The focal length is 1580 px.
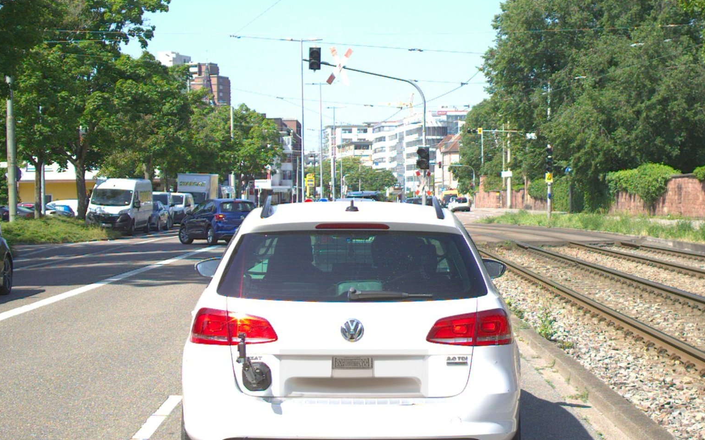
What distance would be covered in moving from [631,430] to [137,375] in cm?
457

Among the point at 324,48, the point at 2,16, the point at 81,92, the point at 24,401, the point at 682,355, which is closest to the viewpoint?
the point at 24,401

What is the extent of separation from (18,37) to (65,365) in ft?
102

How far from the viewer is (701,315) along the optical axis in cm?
1972

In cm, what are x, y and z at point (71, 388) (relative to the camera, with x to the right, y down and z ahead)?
(-213, 127, 1203)

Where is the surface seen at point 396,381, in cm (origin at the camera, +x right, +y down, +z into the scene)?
(20, 72, 707)

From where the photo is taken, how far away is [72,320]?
1860 cm

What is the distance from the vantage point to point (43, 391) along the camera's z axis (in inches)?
469

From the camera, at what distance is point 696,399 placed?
37.3ft

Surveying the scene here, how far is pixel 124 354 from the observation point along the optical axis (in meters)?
14.6

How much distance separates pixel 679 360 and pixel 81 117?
51290 millimetres

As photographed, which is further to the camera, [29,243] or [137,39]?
[137,39]

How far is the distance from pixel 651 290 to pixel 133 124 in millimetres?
50907

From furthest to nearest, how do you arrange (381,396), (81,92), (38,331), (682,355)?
(81,92)
(38,331)
(682,355)
(381,396)

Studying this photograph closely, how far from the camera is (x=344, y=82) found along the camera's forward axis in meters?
52.7

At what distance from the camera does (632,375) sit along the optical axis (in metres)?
12.7

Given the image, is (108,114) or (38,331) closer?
(38,331)

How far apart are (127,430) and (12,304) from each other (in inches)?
468

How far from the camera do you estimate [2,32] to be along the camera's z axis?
4392 centimetres

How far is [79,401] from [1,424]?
1094 mm

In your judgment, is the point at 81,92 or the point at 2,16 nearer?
the point at 2,16

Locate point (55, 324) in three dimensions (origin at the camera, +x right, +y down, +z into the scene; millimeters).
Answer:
(-3383, 1178, 18036)

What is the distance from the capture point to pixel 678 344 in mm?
15222
